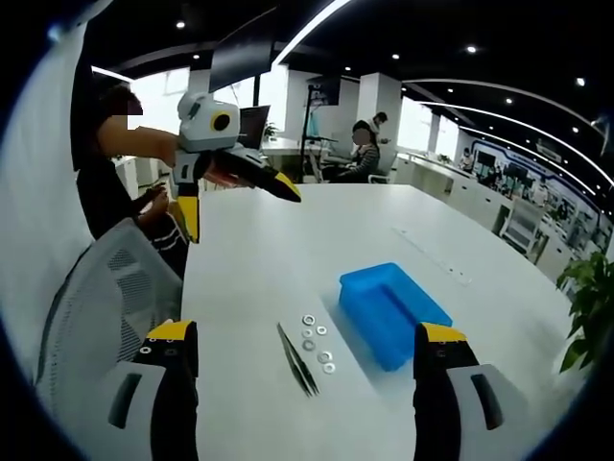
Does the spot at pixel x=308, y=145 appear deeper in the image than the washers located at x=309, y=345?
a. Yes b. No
a. Yes
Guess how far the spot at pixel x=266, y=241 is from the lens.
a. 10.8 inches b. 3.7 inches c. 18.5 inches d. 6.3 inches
c. 18.5 inches
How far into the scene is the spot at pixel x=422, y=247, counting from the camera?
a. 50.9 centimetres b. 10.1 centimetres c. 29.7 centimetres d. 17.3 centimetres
a. 50.9 centimetres
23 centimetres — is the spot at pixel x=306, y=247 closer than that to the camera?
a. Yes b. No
b. No
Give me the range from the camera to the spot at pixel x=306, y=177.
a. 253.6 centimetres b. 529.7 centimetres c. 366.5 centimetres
a. 253.6 centimetres
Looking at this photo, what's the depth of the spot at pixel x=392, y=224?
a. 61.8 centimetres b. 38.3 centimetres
a. 61.8 centimetres
